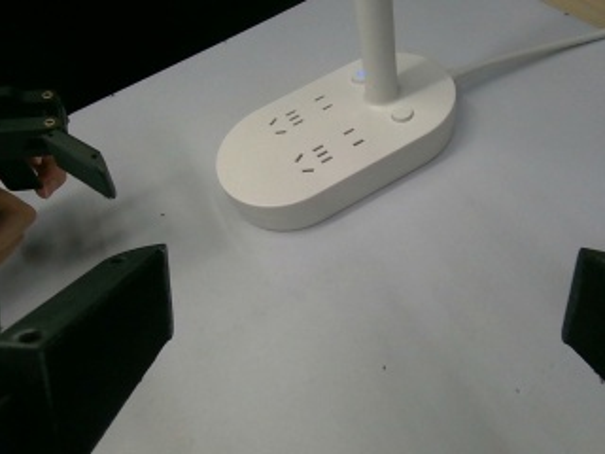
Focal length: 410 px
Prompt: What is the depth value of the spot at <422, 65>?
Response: roughly 0.301m

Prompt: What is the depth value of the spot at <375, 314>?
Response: roughly 0.236m

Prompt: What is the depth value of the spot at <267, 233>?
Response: roughly 0.287m

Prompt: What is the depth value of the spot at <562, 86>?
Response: roughly 0.297m

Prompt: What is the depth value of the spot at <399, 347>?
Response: roughly 0.223m

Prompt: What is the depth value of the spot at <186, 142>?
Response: roughly 0.361m

